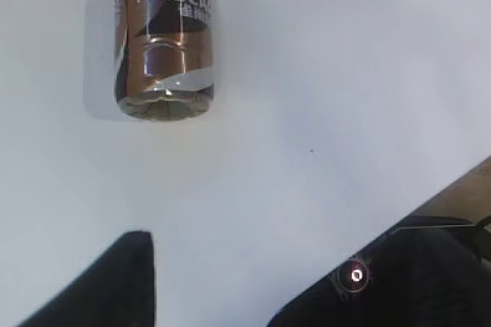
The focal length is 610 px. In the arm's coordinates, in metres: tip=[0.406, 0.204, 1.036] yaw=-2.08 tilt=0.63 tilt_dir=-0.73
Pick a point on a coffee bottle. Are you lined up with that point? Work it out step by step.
Coffee bottle: pixel (163, 9)
Spot straight below the gripper: (209, 267)
Gap right in the picture ≈ -0.034 m
Gap up in the picture ≈ 0.143 m
Picture right, in the arm's axes = (cos(yaw), sin(yaw)) = (cos(-2.08), sin(-2.08)) = (-0.487, -0.873)
Picture up, in the arm's axes = (-sin(yaw), cos(yaw)) = (0.873, -0.487)
Move = gap right × picture right + gap up × picture up = -0.034 × (-0.487, -0.873) + 0.143 × (0.873, -0.487) = (0.141, -0.040) m
Goal = tip + move = (0.406, 0.204) + (0.141, -0.040) = (0.547, 0.164) m
Length of the move = √(0.141² + (-0.040)²) = 0.147 m
Lined up (within 0.02 m)? 0.147 ≥ 0.02, so no
